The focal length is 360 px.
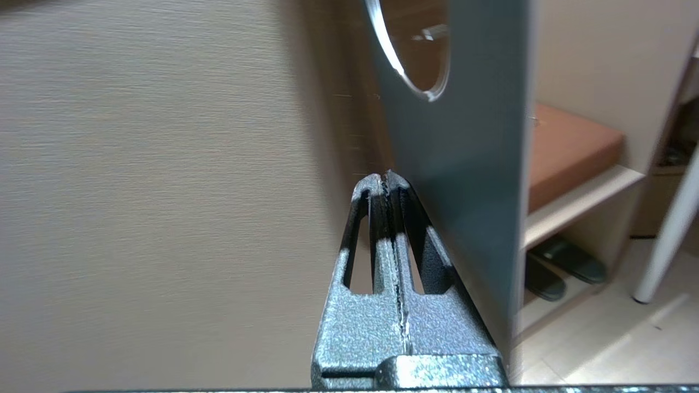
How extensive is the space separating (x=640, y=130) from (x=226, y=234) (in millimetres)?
929

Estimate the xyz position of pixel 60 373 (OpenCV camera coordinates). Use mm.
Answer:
(-149, 90, 184)

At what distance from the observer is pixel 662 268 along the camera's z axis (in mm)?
909

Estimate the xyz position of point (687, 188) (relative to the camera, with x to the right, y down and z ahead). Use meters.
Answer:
(0.741, -0.029, 0.762)

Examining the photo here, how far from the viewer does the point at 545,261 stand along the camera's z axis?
42.24 inches

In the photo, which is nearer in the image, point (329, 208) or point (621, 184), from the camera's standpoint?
point (329, 208)

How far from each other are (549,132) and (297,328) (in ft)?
2.825

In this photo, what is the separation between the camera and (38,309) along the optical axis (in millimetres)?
162

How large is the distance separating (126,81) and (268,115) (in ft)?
0.174

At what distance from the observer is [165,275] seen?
17.8cm

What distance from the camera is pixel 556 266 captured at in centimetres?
105.3

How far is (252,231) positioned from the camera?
7.25 inches

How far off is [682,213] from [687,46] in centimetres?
38.3

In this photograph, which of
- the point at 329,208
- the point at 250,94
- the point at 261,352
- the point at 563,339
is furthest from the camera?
the point at 563,339

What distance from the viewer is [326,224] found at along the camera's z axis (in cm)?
20.0

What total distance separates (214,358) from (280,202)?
0.117m

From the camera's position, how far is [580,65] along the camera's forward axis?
0.809 metres

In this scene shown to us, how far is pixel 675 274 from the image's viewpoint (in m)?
1.030

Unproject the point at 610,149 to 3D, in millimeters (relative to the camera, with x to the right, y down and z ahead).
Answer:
(610, -120, 809)

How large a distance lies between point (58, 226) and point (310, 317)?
5.78 inches

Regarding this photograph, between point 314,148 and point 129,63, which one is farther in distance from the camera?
point 314,148

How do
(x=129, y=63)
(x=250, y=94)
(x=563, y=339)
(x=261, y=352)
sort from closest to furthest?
1. (x=129, y=63)
2. (x=250, y=94)
3. (x=261, y=352)
4. (x=563, y=339)
